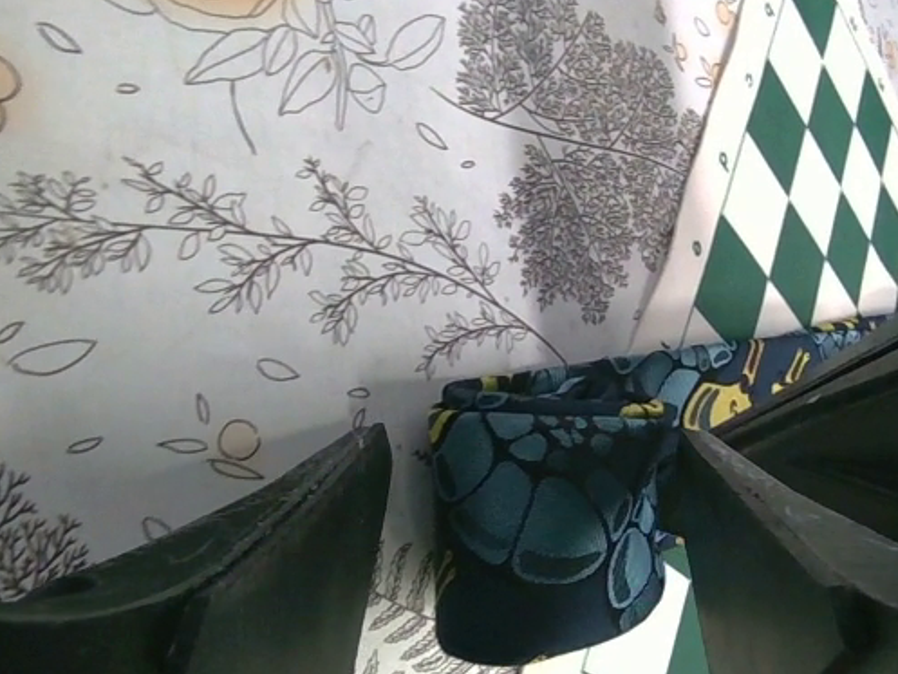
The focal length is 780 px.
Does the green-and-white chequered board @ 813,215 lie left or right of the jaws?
right
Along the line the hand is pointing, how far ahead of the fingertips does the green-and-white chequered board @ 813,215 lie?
157mm
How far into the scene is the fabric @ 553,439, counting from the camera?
140mm
